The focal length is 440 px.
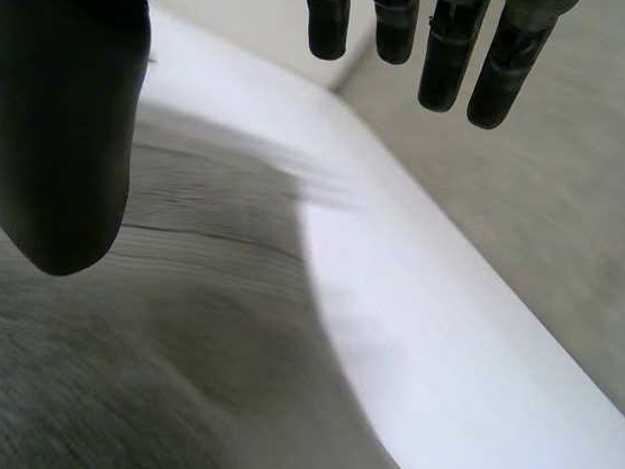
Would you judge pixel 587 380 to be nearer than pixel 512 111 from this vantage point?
Yes

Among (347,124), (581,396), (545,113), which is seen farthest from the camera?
(347,124)

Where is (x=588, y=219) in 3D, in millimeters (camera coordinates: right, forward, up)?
(362, 579, 19)

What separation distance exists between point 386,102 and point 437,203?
0.750 ft

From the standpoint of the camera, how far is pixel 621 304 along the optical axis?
54.7 cm

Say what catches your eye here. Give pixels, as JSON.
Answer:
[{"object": "towel", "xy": [109, 379]}]

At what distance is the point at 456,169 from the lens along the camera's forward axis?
2.346 ft

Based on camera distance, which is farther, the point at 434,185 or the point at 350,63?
the point at 350,63

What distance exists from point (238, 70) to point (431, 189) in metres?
0.363

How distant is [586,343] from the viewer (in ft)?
1.865

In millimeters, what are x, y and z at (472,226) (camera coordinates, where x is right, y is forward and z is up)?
(248, 687, 13)

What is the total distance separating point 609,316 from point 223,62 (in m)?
0.605

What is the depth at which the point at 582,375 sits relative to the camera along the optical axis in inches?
21.64

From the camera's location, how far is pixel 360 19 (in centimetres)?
81.9

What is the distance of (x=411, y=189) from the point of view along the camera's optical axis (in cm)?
70.4

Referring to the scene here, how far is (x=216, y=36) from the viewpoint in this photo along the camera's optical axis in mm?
714

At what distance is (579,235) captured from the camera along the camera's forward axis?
585mm

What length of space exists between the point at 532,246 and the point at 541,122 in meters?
0.181
